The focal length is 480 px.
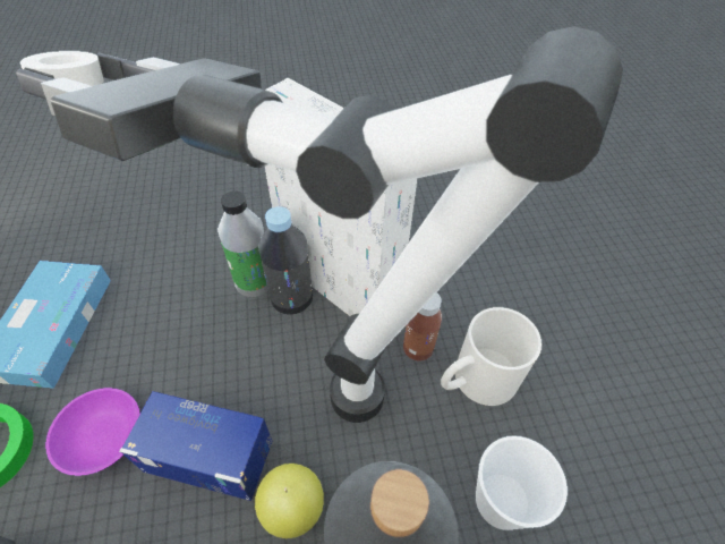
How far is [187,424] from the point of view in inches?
20.46

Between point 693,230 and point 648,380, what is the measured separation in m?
0.33

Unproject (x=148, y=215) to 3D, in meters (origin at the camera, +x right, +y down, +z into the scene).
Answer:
(-0.361, -0.095, 0.816)

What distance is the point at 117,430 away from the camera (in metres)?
0.58

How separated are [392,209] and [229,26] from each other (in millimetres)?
1009

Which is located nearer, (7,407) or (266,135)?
(266,135)

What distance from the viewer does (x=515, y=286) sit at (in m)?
0.74

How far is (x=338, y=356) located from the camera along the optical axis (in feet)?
1.61

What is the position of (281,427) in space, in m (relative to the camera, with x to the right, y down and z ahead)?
(-0.100, 0.191, 0.594)

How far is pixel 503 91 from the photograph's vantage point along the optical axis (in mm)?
220

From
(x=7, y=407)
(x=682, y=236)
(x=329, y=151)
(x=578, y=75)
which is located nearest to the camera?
(x=578, y=75)

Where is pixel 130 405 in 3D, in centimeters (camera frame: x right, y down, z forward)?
(-28.2, 16.2, 58.7)

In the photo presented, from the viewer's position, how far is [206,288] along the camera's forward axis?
72.4cm

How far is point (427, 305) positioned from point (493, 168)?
33.0 cm

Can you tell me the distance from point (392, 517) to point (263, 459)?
0.34m

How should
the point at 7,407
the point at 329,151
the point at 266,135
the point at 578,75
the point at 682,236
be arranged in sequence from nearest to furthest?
the point at 578,75
the point at 329,151
the point at 266,135
the point at 7,407
the point at 682,236

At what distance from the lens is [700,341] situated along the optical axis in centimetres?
68.0

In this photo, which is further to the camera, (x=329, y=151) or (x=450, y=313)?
(x=450, y=313)

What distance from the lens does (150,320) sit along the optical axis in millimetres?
687

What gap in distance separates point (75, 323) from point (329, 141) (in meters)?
0.56

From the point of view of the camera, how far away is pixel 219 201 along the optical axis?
84.1cm

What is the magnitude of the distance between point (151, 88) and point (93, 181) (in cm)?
62.8

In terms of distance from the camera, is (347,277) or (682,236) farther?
(682,236)
